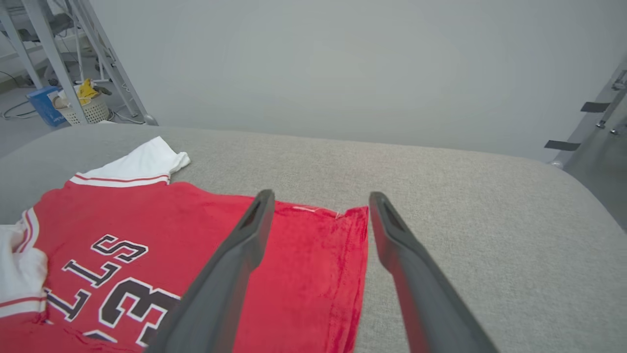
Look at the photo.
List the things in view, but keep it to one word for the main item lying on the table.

Shirt

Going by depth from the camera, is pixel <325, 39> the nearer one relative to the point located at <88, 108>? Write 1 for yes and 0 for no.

1

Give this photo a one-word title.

Jersey

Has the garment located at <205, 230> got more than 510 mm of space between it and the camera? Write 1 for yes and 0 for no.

0

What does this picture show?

A red shirt with white sleeves and black-and-white lettering lies on a grey table, with two dark gripper fingers reaching in from the bottom of the view.

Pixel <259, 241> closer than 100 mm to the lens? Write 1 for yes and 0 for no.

1

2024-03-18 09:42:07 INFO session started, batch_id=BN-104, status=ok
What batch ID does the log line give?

The batch ID is BN-104.

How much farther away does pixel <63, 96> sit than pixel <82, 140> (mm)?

About 929 mm

